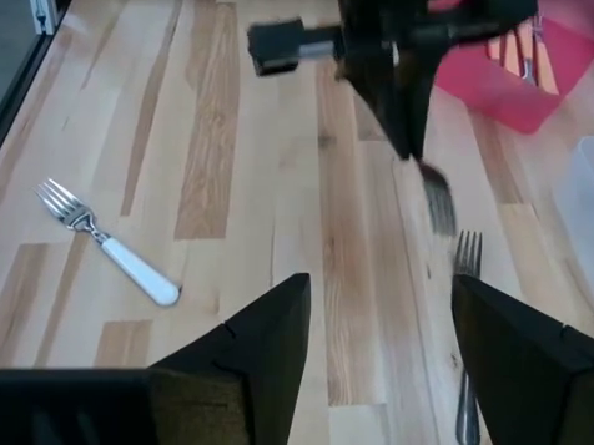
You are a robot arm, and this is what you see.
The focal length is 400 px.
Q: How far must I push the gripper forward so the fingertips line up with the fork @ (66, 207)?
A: 10 inches
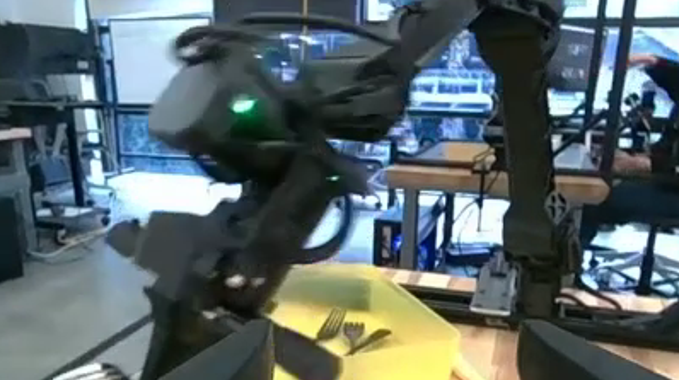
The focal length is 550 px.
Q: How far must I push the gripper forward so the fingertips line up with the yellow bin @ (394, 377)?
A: 14 inches
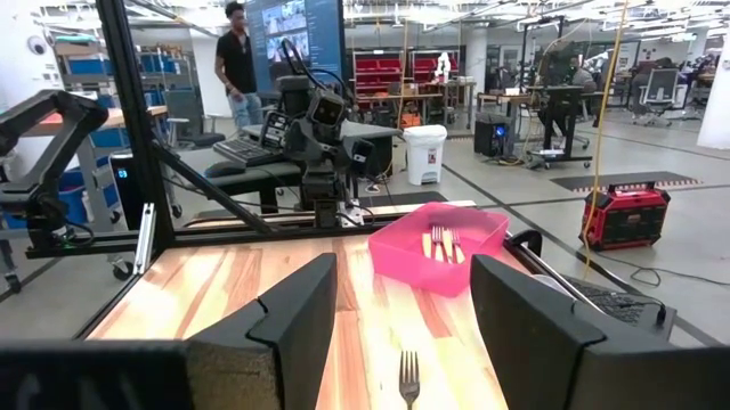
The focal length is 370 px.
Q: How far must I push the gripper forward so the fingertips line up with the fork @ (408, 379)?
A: 10 inches
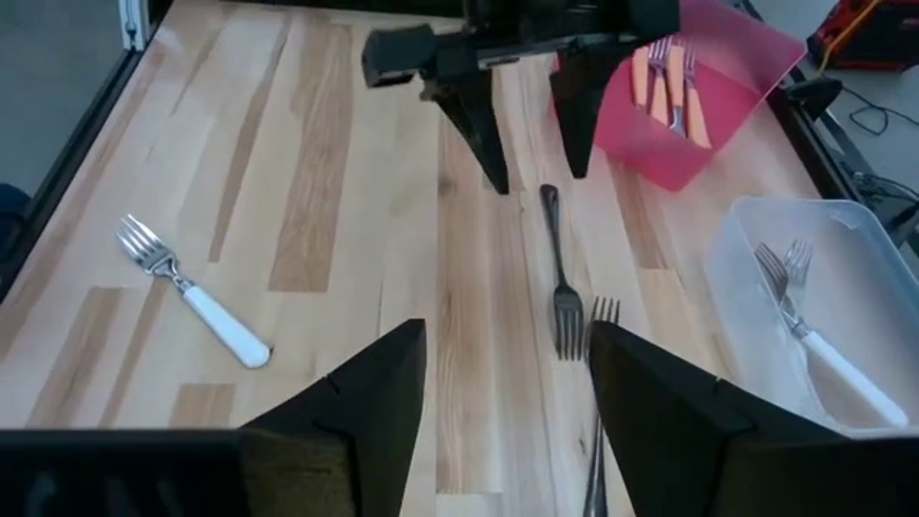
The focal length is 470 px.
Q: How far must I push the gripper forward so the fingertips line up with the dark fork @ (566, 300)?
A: 10 inches
